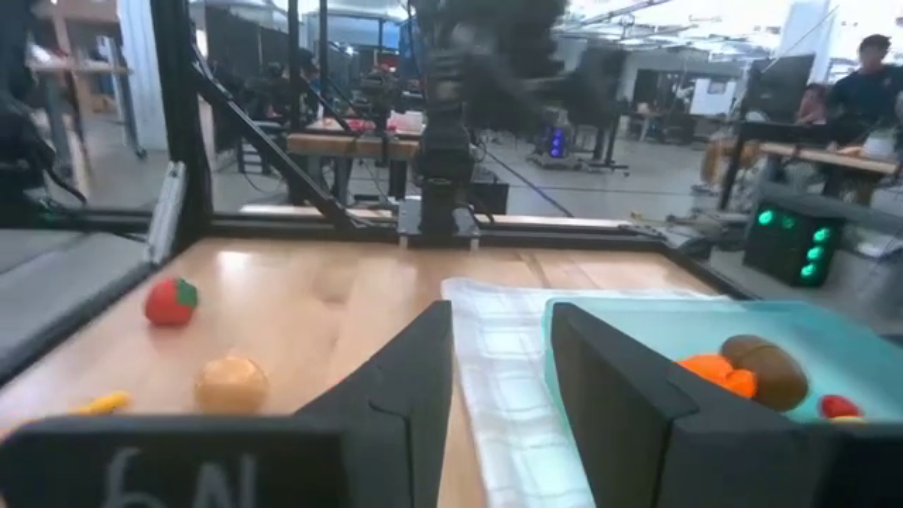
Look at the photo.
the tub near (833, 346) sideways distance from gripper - right 12.4 inches
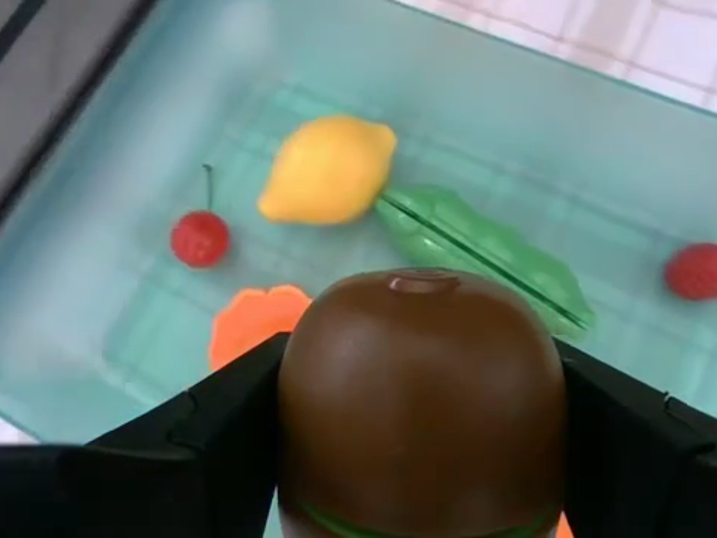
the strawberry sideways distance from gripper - right 4.6 inches
